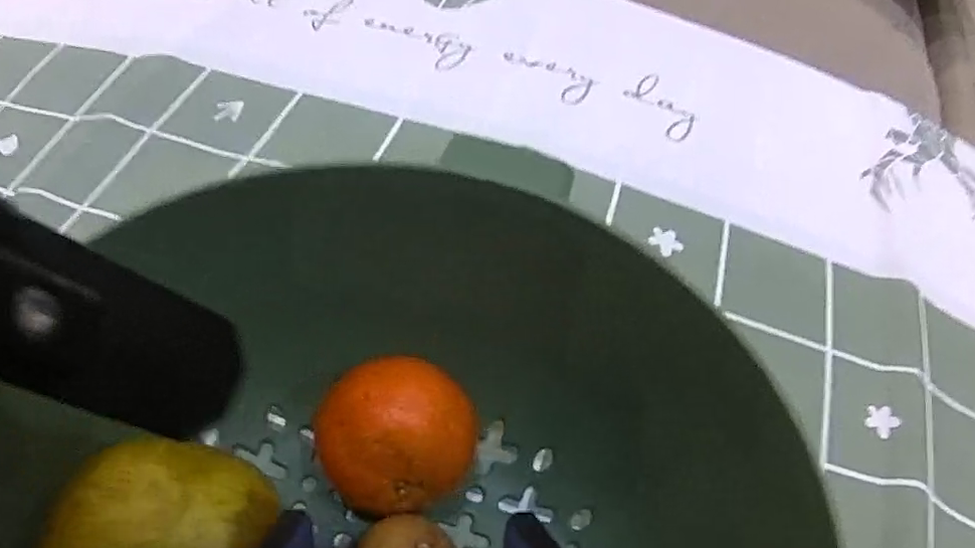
- Rotate the picture so its left edge becomes the top. Is the small orange located at x=396, y=427 now above or below the green colander?
(A) below
(B) above
- B
- To slide the yellow fruit located at x=145, y=505 away from the centre of the photo, which side of it should you push on, right or left?
(A) left
(B) right
- B
- In this photo, which edge of the yellow fruit located at x=145, y=505 faces toward the green colander: right or left?
(A) left
(B) right
- B
